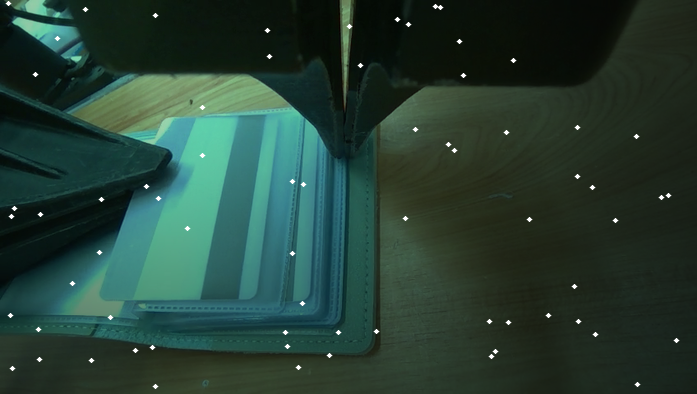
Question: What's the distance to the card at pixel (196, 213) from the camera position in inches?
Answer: 5.3 inches.

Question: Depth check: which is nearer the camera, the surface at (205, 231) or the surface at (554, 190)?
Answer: The surface at (554, 190).

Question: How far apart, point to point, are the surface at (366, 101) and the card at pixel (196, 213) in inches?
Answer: 3.3 inches.

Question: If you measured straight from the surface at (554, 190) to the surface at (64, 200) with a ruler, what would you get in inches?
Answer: 6.5 inches.

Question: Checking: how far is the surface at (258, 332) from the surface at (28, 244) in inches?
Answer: 3.7 inches.

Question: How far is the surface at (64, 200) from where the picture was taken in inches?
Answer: 4.9 inches.

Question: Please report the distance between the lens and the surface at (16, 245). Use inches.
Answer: 5.1 inches.

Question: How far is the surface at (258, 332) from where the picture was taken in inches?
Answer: 5.0 inches.

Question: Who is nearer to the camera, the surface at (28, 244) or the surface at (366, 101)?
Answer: The surface at (366, 101).

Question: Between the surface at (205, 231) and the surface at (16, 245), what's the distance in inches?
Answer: 2.8 inches.

